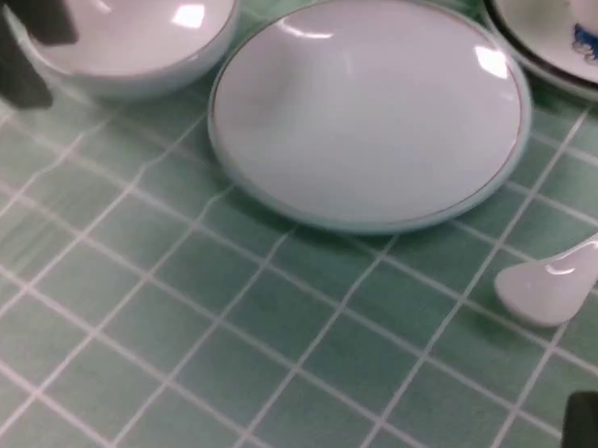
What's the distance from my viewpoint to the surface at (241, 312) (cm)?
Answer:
The surface at (241, 312) lies at roughly 37.4cm from the camera.
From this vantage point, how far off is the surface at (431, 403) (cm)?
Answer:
The image puts the surface at (431, 403) at a depth of 33.6cm.
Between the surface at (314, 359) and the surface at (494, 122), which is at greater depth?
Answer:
Of the pair the surface at (314, 359) and the surface at (494, 122), the one farther out is the surface at (494, 122).
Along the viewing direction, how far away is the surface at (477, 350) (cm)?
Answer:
Looking through the camera, the surface at (477, 350) is about 34.8cm away.
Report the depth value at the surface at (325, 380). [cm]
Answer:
Relative to the camera, the surface at (325, 380) sits at a depth of 34.8cm.
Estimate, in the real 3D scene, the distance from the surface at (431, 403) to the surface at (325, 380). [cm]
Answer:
The estimated distance from the surface at (325, 380) to the surface at (431, 403) is 5.1cm.
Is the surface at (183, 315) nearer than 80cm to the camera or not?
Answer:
Yes
